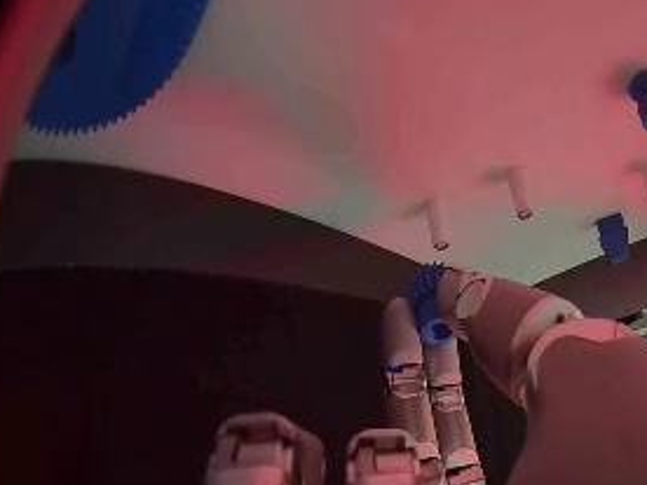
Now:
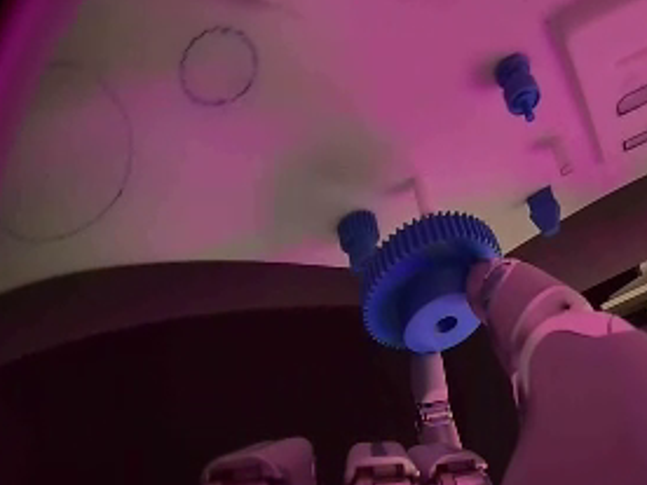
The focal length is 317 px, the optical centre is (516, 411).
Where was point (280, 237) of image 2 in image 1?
[349, 198]
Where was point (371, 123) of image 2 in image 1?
[506, 87]
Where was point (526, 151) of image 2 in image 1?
[619, 171]
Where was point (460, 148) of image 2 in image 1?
[569, 151]
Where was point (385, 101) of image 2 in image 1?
[530, 69]
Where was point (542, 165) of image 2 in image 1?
[631, 188]
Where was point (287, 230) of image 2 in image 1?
[360, 191]
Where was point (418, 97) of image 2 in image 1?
[561, 78]
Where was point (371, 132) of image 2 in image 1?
[501, 98]
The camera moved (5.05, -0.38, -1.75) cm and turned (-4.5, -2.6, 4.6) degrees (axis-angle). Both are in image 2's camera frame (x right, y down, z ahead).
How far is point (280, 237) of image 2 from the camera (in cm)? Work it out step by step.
In image 1: (349, 198)
Lens distortion: too large to triangulate
Estimated depth ≈ 12.8 cm
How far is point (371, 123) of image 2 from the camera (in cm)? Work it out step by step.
In image 1: (506, 87)
Lens distortion: too large to triangulate
Estimated depth ≈ 9.8 cm
